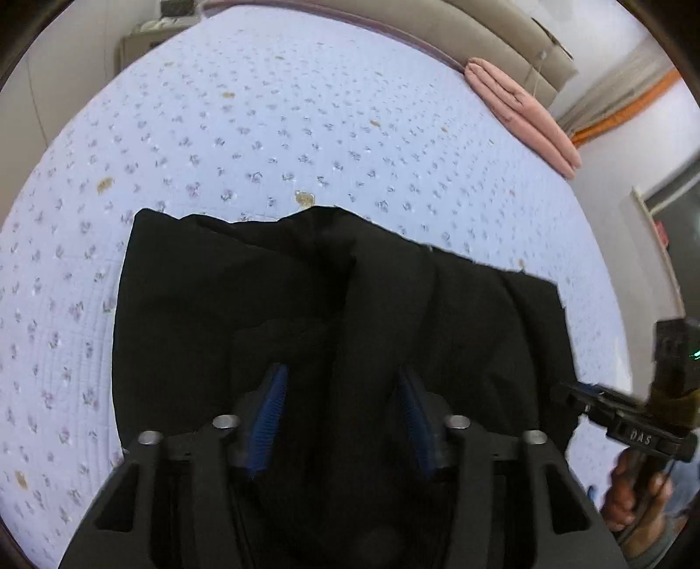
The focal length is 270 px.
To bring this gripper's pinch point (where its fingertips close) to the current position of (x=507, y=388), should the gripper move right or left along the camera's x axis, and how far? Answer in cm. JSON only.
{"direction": "right", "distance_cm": 10.5}

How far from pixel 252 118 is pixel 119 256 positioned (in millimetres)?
230

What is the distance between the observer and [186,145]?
0.221 meters

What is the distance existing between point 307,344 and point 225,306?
0.182ft

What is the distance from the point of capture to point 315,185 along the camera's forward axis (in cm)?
26.2

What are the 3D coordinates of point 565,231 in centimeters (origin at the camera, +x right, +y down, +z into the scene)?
(60.5, -18.5, 54.5)

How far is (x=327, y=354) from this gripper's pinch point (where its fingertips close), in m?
0.023

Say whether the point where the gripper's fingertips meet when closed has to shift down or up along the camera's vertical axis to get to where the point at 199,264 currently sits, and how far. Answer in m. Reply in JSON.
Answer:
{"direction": "up", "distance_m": 0.057}

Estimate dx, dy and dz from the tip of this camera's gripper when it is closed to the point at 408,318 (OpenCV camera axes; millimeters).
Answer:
(34, -24, 12)

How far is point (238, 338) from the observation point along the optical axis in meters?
0.150

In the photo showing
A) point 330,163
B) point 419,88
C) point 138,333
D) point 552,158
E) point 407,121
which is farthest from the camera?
point 552,158

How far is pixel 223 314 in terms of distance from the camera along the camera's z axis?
6.01 inches

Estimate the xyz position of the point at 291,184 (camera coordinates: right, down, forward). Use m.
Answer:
(-0.054, -0.115, 0.251)

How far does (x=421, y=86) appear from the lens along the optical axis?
547 mm

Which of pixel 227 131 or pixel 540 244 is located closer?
pixel 227 131

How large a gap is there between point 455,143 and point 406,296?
0.467 meters

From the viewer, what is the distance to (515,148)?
65.7 centimetres

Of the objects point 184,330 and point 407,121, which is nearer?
point 184,330

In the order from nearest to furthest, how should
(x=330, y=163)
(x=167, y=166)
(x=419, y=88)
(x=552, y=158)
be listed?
(x=167, y=166) → (x=330, y=163) → (x=419, y=88) → (x=552, y=158)

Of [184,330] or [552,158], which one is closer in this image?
[184,330]

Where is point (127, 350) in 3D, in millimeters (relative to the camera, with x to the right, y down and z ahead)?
(-128, 30, 119)

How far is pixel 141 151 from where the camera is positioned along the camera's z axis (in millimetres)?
199

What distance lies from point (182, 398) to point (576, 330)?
595 millimetres

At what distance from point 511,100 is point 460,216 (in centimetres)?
85.8

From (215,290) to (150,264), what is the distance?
0.163 ft

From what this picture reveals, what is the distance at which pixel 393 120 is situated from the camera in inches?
15.14

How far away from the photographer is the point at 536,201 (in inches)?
20.37
